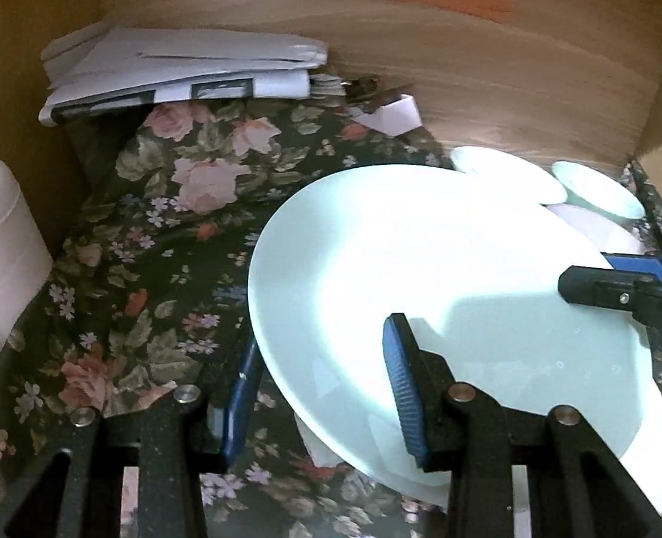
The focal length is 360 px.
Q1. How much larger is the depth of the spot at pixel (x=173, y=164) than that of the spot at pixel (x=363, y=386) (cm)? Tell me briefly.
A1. The spot at pixel (x=173, y=164) is farther by 13.3 centimeters.

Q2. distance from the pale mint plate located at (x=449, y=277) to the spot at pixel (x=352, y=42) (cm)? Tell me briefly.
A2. They're about 29.6 centimeters apart.

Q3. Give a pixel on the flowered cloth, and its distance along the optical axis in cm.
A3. (x=162, y=230), 28.2 centimeters

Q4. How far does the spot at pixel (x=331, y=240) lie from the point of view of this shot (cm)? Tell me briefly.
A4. Its depth is about 15.6 centimeters.

